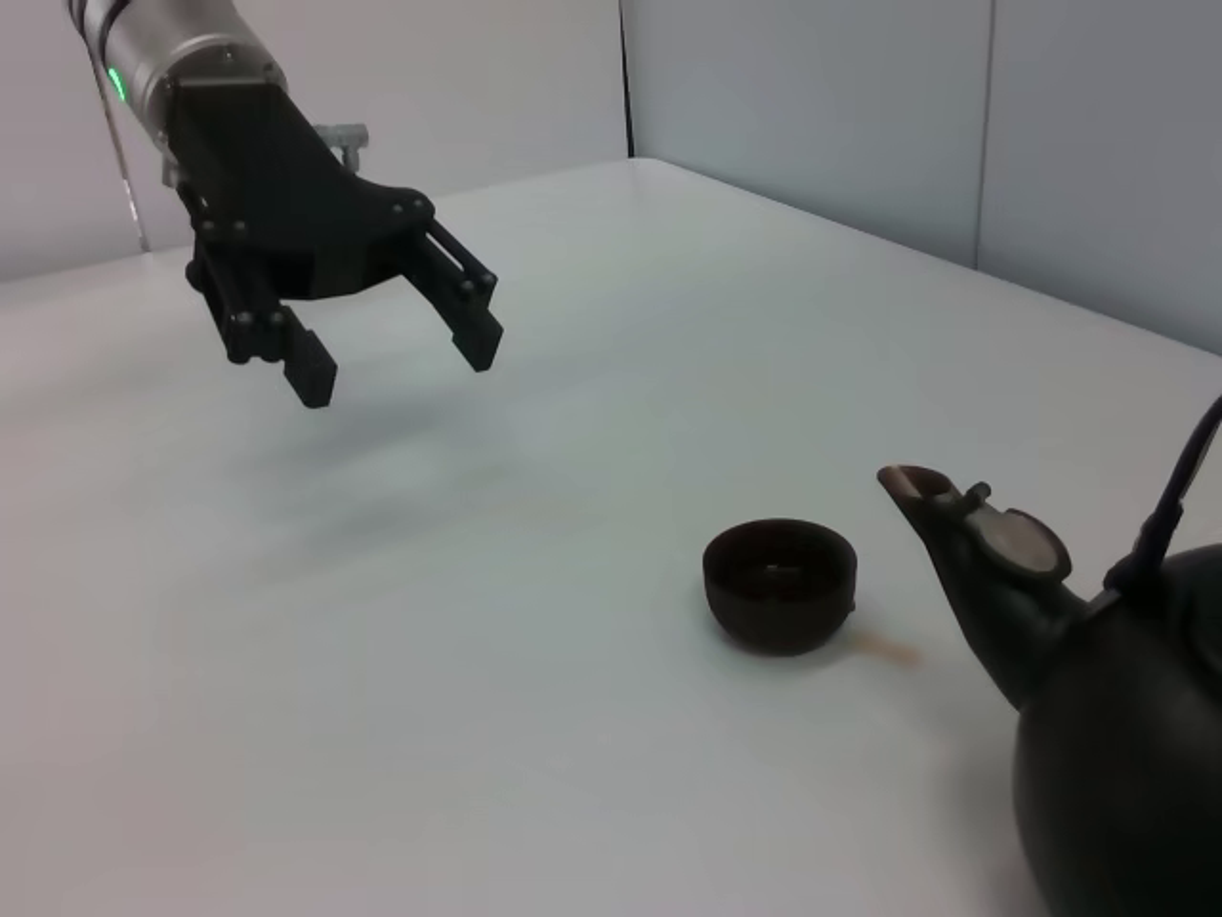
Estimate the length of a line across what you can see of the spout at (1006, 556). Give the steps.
Actual size ~ 2.5 cm
Edge pixels: (946, 590), (1051, 532)
Size in the image = sqrt((1051 - 946)**2 + (590 - 532)**2) = 120 px
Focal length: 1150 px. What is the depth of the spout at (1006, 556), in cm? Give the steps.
Depth = focal length * actual size / size in the image = 1150 * 2.5 / 120 = 24.0 cm
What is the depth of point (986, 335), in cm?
60.1
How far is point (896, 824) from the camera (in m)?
0.31
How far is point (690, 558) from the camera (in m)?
0.43
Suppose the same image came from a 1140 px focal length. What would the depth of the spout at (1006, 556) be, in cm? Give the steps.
Depth = focal length * actual size / size in the image = 1140 * 2.5 / 120 = 23.8 cm
